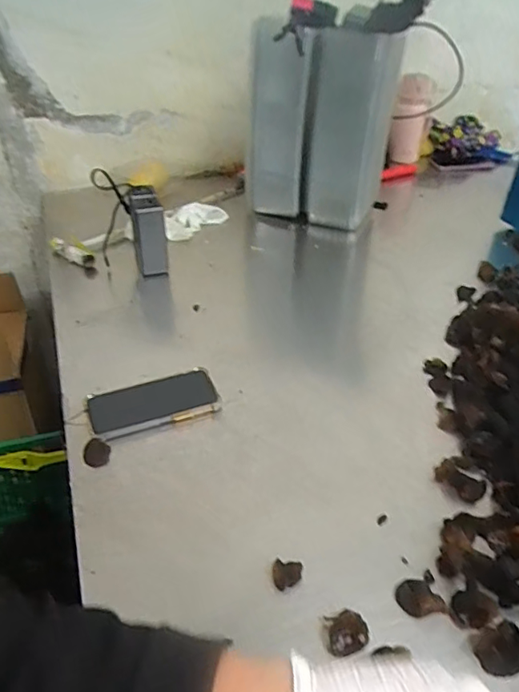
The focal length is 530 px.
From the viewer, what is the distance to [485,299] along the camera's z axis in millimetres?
907

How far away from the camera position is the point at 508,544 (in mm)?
524

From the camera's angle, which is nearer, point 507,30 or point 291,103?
point 291,103

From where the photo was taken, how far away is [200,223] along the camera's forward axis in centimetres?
114.0

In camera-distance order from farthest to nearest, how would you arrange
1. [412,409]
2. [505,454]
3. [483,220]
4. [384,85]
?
[483,220], [384,85], [412,409], [505,454]

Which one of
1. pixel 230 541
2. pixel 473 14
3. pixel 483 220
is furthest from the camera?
pixel 473 14

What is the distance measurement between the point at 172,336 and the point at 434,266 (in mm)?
578

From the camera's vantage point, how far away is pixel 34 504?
105.1 cm

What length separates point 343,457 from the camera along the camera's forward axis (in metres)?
0.64

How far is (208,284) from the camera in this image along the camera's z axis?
41.45 inches

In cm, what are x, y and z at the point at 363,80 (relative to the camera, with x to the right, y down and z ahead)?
(18.4, -47.1, 94.8)

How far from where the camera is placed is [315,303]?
1.16 metres

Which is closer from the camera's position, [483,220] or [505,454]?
[505,454]

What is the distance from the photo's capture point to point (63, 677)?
11.83 inches

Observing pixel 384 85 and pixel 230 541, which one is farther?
pixel 384 85

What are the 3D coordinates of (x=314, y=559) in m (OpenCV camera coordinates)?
(0.055, 0.214, 0.536)

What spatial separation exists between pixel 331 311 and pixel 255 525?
66.7 cm

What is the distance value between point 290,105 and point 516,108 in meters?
0.96

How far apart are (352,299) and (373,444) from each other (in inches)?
21.63

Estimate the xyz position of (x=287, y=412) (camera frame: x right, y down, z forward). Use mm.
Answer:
(37, 88, 703)

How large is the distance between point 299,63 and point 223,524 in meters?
0.81

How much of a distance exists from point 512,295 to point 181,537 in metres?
0.69

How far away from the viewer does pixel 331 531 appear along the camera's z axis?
56.1 centimetres
